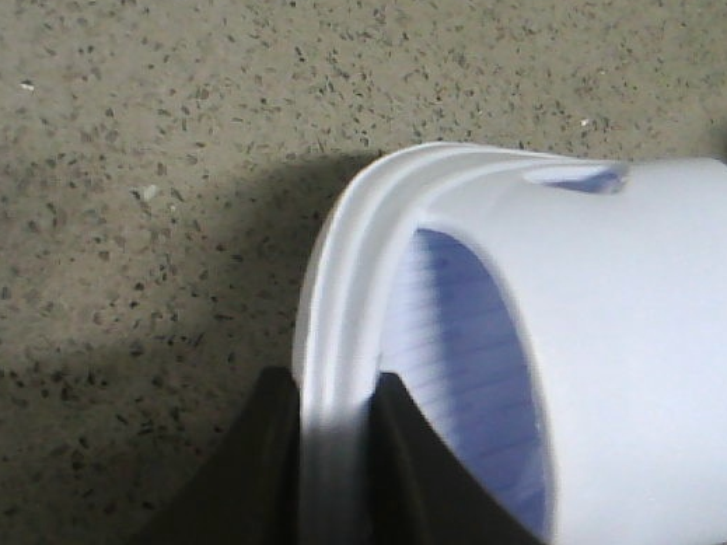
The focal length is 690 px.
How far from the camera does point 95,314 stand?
0.154 m

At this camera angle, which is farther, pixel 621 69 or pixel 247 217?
pixel 621 69

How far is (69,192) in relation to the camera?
0.156m

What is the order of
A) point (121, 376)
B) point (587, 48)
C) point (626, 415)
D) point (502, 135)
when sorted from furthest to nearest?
point (587, 48) > point (502, 135) > point (121, 376) > point (626, 415)

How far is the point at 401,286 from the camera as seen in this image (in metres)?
0.135

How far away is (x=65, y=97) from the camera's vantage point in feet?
0.525

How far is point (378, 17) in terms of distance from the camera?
8.60 inches

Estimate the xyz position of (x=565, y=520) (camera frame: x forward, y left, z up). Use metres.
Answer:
(0.120, -0.033, -0.041)

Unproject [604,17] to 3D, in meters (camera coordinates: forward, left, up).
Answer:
(0.284, -0.099, 0.105)

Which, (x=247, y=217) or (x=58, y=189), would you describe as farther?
(x=247, y=217)

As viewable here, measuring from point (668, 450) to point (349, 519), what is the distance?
2.53 inches

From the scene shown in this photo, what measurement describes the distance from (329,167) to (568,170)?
7.0 cm

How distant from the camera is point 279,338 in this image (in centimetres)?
17.6

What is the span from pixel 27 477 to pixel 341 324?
0.264 ft

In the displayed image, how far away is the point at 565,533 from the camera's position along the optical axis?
0.121 meters

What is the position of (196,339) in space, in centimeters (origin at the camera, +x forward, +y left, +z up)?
(16.5, 4.0, -1.6)

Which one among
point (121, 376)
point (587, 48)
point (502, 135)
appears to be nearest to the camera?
point (121, 376)

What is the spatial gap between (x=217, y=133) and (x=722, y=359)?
0.126 meters

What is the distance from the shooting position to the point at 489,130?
23.4 cm

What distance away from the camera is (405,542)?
7.6cm

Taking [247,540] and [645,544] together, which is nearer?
[247,540]

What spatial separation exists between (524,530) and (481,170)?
0.279ft
